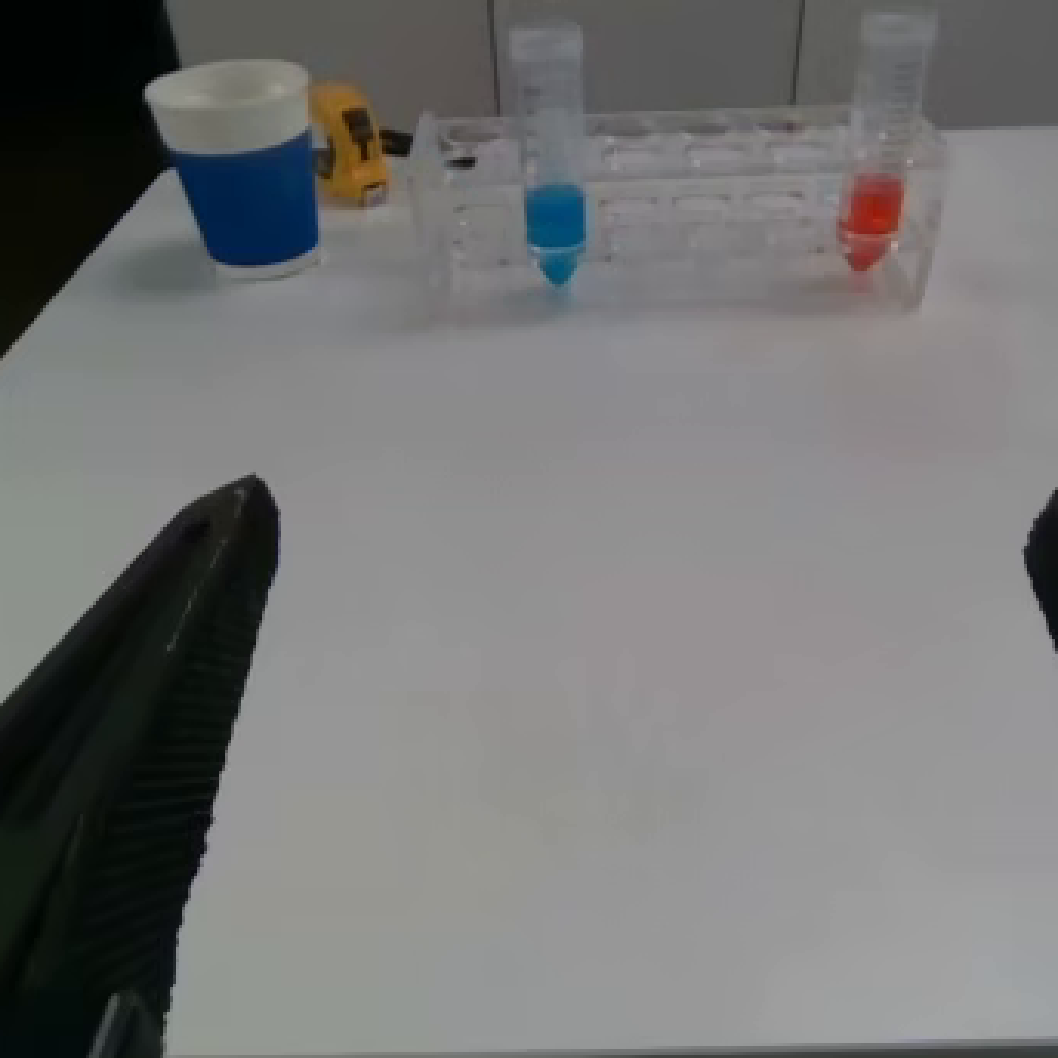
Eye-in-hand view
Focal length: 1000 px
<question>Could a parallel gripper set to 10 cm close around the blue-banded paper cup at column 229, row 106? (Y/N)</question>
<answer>Y.</answer>
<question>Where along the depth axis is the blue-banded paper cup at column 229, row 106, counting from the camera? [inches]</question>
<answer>Somewhere near 17.9 in.</answer>
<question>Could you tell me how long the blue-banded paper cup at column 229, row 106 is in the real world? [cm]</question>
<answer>Around 10.6 cm, longest side.</answer>
